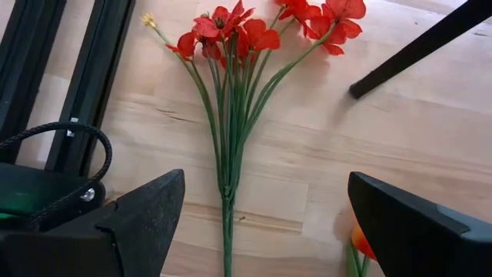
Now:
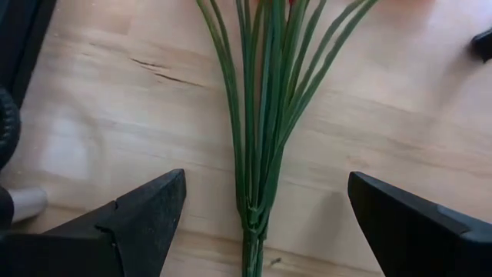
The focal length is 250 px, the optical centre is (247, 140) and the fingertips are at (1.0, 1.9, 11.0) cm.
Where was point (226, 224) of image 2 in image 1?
[212, 198]
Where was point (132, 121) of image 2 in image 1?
[158, 143]
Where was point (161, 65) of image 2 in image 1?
[173, 112]
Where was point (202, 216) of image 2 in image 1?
[198, 194]
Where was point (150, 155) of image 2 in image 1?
[167, 162]
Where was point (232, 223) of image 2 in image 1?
[216, 197]
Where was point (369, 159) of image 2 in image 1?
[295, 159]
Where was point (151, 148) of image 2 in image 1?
[168, 158]
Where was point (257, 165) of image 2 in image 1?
[229, 164]
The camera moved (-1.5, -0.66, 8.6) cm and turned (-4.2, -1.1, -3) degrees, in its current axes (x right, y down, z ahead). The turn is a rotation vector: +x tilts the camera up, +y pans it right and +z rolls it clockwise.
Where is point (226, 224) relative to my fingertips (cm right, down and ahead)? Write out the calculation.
Same point in image 1: (212, 198)
Lens distortion: small
Corrected for the turn = (212, 198) rotated by (4.2, 1.1, 3) degrees = (215, 177)
Disparity in y = 177 - 224 = -47 px
Pixels from centre = 177 - 140 = 37 px
Depth = (focal length × move down - pixels from centre × move ahead) / disparity = (250 × (-0.66) - 37 × 8.6) / (-47) = (-165 - 318.2) / (-47) = -483.2 / (-47) = 10.3 cm
Right of the camera = (x - centre x) × depth / focal length = (226 - 247) × 10.3 / 250 = -0.9 cm
Down from the camera = (y - centre y) × depth / focal length = (224 - 140) × 10.3 / 250 = 3.5 cm
From the fingertips = (right, down, depth) - fingertips = (-0.9, 3.5, 10.3) - (1.0, 1.9, 11.0) = (-1.9, 1.6, -0.7) cm
Between the fingers? maybe
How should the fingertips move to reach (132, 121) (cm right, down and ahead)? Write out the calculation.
Same point in image 1: (158, 143)
Lens distortion: small
Corrected for the turn = (158, 143) rotated by (4.2, 1.1, 3) degrees = (164, 120)
Disparity in x = 164 - 132 = 32 px
Pixels from centre = 164 - 247 = -83 px
Depth = (focal length × move right - pixels from centre × move ahead) / disparity = (250 × (-1.5) - (-83) × 8.6) / 32 = (-375 - (-713.8)) / 32 = 338.8 / 32 = 10.6 cm
Right of the camera = (x - centre x) × depth / focal length = (132 - 247) × 10.6 / 250 = -4.9 cm
Down from the camera = (y - centre y) × depth / focal length = (121 - 140) × 10.6 / 250 = -0.8 cm
From the fingertips = (right, down, depth) - fingertips = (-4.9, -0.8, 10.6) - (1.0, 1.9, 11.0) = (-5.9, -2.7, -0.4) cm
Between the fingers? no
